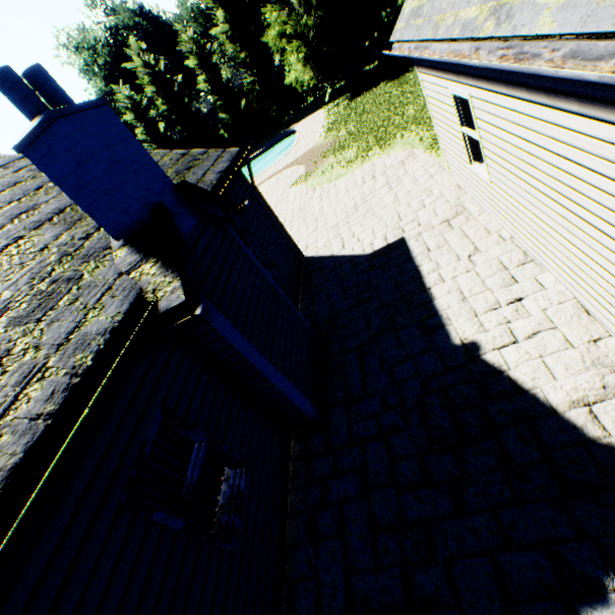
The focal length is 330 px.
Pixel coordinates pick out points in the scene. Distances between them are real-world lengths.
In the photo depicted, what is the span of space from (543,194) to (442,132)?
4371mm

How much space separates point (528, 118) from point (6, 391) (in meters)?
5.76

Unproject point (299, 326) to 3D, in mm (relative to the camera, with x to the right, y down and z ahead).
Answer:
(-146, 386, 6357)

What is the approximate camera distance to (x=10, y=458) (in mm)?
2183

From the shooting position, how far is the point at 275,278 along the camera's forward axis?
7938 millimetres

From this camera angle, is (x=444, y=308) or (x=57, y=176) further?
(x=444, y=308)

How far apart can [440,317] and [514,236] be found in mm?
2107

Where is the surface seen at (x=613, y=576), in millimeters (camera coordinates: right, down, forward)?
(2615, 2301, 2668)

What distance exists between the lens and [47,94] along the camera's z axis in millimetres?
3638

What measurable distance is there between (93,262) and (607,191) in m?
5.47

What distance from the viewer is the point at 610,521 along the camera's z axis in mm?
2898

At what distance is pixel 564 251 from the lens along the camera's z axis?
14.0 ft

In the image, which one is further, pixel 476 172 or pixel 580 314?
pixel 476 172

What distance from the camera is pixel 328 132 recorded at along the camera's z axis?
70.0ft

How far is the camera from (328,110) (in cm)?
2701

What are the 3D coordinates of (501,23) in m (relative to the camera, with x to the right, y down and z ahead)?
(1.86, -2.70, 3.12)

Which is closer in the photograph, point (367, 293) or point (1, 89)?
point (1, 89)

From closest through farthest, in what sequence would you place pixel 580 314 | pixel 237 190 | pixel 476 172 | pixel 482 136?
pixel 580 314, pixel 482 136, pixel 476 172, pixel 237 190

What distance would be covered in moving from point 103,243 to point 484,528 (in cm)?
563

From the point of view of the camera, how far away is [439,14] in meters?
4.86

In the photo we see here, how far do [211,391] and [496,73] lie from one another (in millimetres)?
5406

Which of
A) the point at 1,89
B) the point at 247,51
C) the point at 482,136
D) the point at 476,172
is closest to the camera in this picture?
the point at 1,89

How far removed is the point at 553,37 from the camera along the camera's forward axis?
245 cm
